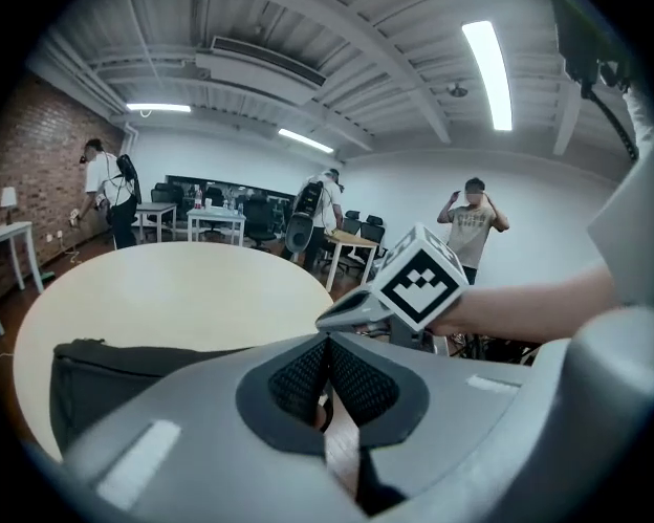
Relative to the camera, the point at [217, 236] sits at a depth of 3.42 metres.
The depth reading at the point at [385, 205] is 3.02 metres.
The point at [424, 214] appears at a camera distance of 2.39 metres.
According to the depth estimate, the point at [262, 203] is 2.74 metres from the camera.
